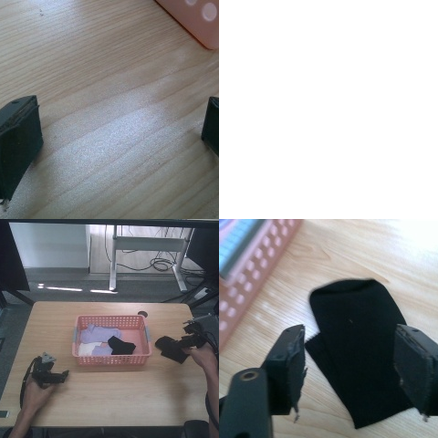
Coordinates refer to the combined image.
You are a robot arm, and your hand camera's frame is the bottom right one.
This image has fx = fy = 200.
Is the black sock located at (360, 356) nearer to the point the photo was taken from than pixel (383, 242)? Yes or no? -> yes
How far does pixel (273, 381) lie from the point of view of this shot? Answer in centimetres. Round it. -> 7
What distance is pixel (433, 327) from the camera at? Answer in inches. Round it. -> 8
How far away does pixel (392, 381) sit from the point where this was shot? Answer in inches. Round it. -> 7
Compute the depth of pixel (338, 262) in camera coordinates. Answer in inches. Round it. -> 9
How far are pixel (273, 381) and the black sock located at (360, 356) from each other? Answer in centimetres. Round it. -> 13
